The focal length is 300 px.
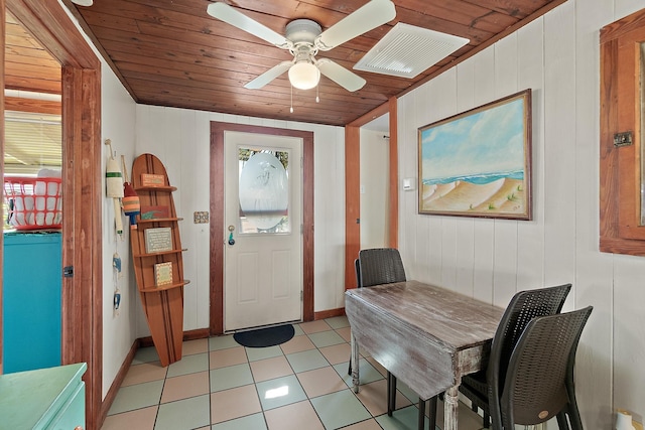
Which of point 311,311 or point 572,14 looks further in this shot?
point 311,311

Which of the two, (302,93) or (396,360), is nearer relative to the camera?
(396,360)

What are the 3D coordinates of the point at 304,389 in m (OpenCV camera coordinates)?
(-0.13, 1.27, 2.18)

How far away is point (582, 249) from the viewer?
1.43 metres

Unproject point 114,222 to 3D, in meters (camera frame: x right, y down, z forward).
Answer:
(-1.49, 0.05, 2.14)

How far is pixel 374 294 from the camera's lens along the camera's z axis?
6.77 ft

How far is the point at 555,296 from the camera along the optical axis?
4.38 feet

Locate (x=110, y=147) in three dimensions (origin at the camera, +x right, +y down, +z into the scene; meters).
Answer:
(-1.43, -0.46, 2.01)

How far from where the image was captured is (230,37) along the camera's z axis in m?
1.76

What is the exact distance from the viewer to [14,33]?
1.64 m

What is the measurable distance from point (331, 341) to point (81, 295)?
6.86 ft

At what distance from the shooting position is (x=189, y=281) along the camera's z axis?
9.46 ft

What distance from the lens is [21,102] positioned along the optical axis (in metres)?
2.36

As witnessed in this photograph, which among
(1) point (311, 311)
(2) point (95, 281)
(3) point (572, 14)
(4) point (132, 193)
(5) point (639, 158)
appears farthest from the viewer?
(1) point (311, 311)

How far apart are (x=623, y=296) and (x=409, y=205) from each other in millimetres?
1462

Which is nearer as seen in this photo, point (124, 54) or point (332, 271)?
point (124, 54)

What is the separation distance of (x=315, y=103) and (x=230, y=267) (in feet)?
6.26

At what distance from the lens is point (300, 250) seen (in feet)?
11.4

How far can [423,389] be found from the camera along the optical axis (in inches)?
55.8

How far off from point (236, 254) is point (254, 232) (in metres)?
0.30

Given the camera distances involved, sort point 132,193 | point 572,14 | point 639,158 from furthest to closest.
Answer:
point 132,193, point 572,14, point 639,158

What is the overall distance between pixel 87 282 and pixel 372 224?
9.41 feet

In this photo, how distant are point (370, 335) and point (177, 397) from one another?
56.5 inches
